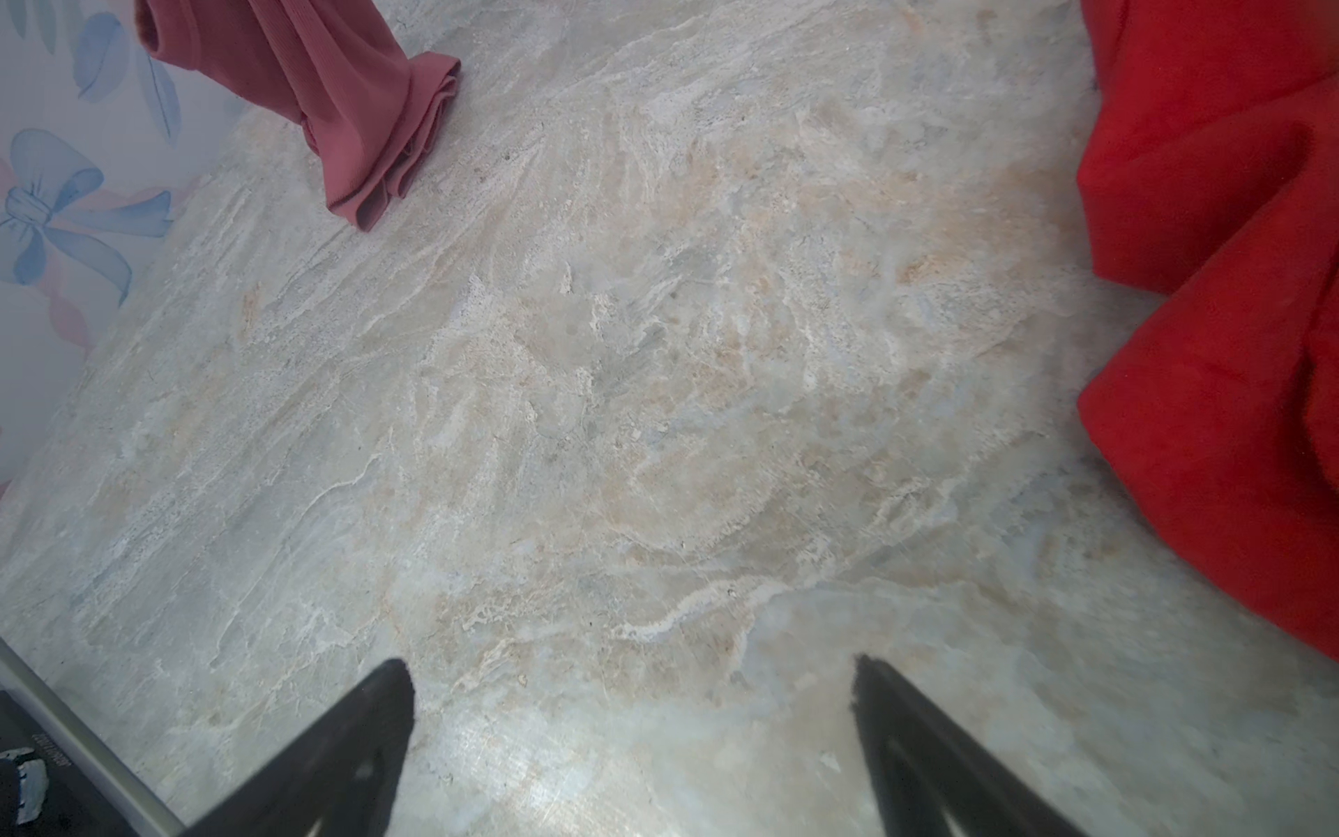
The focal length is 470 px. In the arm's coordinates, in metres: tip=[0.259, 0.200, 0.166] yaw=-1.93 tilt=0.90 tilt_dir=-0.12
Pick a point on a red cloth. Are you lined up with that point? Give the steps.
Red cloth: at (1188, 167)
Where the gripper would land if lowered vertically: (723, 648)
Offset right in the picture ≈ 0.192 m
Offset up in the picture ≈ 0.154 m
Picture right, in the arm's axes = (cos(yaw), sin(yaw)) = (cos(-1.93), sin(-1.93)) = (-0.352, -0.936)
Picture up, in the arm's axes = (-sin(yaw), cos(yaw)) = (0.936, -0.352)
Move = offset right × picture right + offset up × picture up = 0.192 × (-0.352, -0.936) + 0.154 × (0.936, -0.352) = (0.077, -0.234) m
New position = tip + move = (0.259, 0.200) + (0.077, -0.234) = (0.336, -0.034) m
Distance to move = √(0.077² + (-0.234)²) = 0.246 m
Lined up (within 0.02 m)? 0.246 ≥ 0.02, so no
